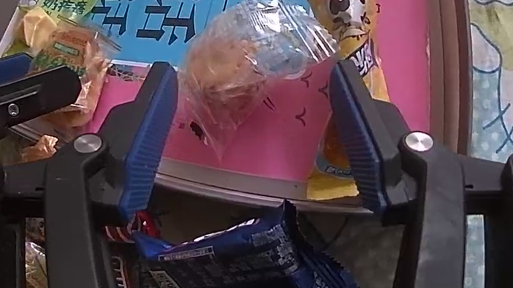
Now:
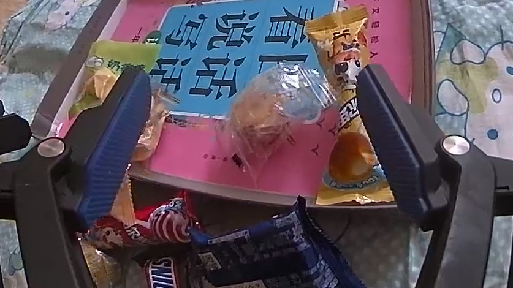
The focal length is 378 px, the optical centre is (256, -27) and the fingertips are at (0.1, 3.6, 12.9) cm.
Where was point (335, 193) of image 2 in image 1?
[333, 182]
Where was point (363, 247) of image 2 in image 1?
[367, 248]
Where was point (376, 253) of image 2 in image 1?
[385, 257]
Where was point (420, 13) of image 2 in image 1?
out of view
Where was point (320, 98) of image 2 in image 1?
[310, 46]
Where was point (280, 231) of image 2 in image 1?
[259, 251]
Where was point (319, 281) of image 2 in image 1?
out of view
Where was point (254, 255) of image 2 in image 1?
[223, 277]
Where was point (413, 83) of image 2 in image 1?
[429, 27]
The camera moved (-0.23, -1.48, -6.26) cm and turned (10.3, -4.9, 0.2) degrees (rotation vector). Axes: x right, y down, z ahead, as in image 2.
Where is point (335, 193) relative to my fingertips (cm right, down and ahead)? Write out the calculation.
In image 1: (333, 182)
Lens distortion: too large to triangulate
Depth ≈ 16.6 cm
Right of the camera ≈ 4.1 cm
Down from the camera ≈ 11.2 cm
Offset = (right, down, depth) - fingertips = (4.1, 11.2, 16.6) - (0.1, 3.6, 12.9) = (4.0, 7.6, 3.7) cm
If I closed now, would that point be between the fingertips? no
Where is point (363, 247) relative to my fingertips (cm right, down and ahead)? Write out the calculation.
In image 1: (367, 248)
Lens distortion: significant, but it mostly cancels in the depth
With the camera's turn undone = (367, 248) rotated by (-10.3, 4.9, -0.2) degrees = (428, 381)
Shift in y = 381 - 247 = 134 px
Pixels from centre = 381 - (-27) = 408 px
Depth = (focal length × move down - pixels from centre × move ahead) / shift = (378 × (-1.48) - 408 × (-6.26)) / 134 = (-559.44 - (-2554.08)) / 134 = 1994.64 / 134 = 14.9 cm
Right of the camera ≈ 5.4 cm
Down from the camera ≈ 13.9 cm
Offset = (right, down, depth) - fingertips = (5.4, 13.9, 14.9) - (0.1, 3.6, 12.9) = (5.3, 10.3, 2.0) cm
If I closed now, would that point be between the fingertips? no
